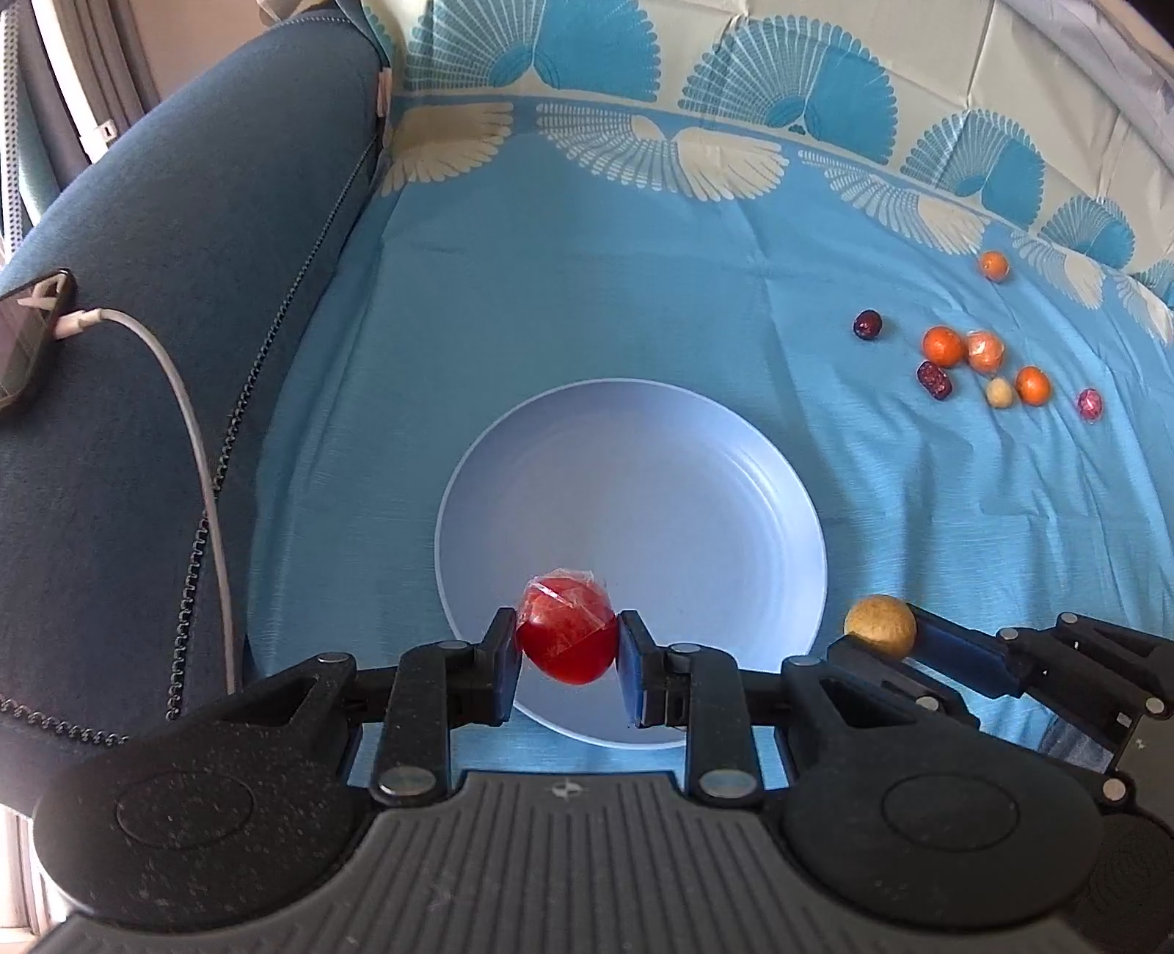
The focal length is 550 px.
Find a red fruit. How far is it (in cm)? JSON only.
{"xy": [569, 630], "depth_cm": 13.7}
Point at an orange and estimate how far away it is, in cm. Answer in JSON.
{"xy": [943, 346], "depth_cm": 36.3}
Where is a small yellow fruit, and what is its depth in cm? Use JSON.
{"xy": [878, 621], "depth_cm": 15.4}
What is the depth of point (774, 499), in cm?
28.9
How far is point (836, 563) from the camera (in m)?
0.28
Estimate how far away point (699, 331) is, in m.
0.37
